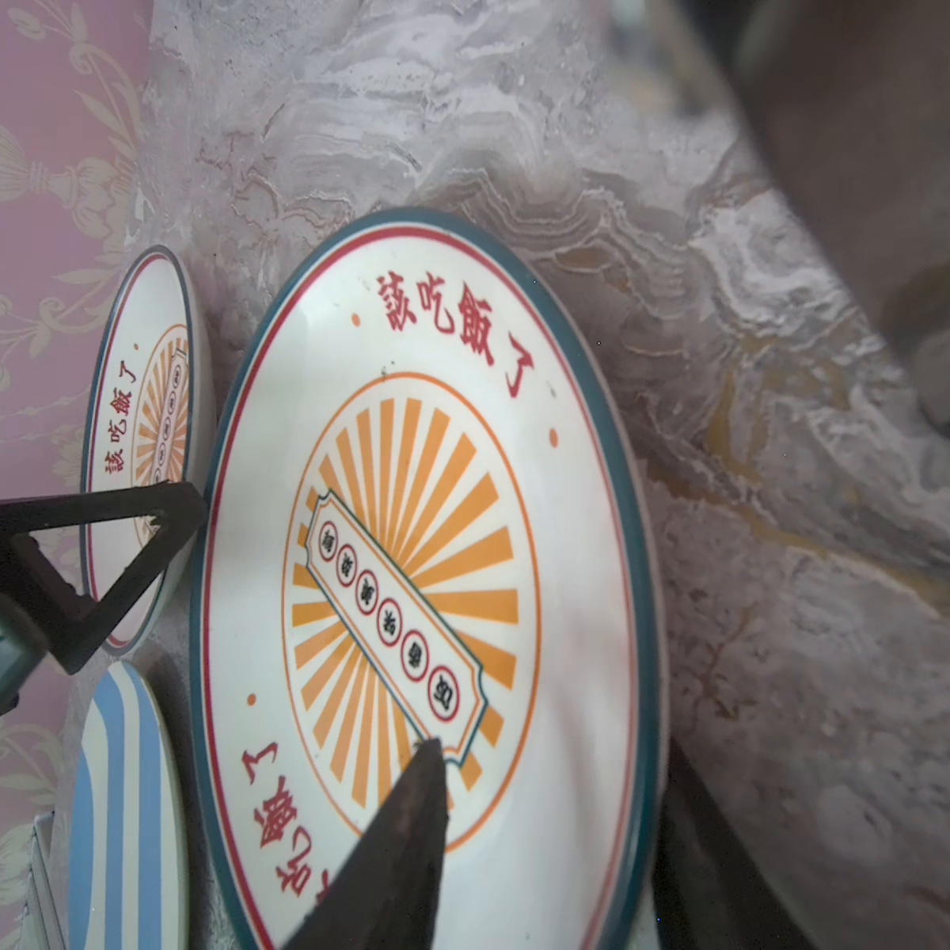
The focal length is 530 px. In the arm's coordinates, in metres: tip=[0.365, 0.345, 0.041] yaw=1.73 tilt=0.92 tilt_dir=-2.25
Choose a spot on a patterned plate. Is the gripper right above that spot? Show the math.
Patterned plate: pixel (424, 575)
Where the gripper would land: (577, 750)
Error right in the image: about -0.055 m
Error up in the image: about 0.031 m
Image right, in the arm's axes = (cos(yaw), sin(yaw)) = (cos(1.73), sin(1.73)) = (-0.159, 0.987)
Image up, in the arm's axes = (-sin(yaw), cos(yaw)) = (-0.987, -0.159)
Move = error right * image right + error up * image up = -0.055 * (-0.159, 0.987) + 0.031 * (-0.987, -0.159) = (-0.022, -0.059) m
New position = tip + move = (0.365, 0.345) + (-0.022, -0.059) = (0.343, 0.286) m
Distance to move = sqrt((-0.022)^2 + (-0.059)^2) = 0.063 m
Lined up (within 0.02 m)? 0.063 >= 0.02, so no
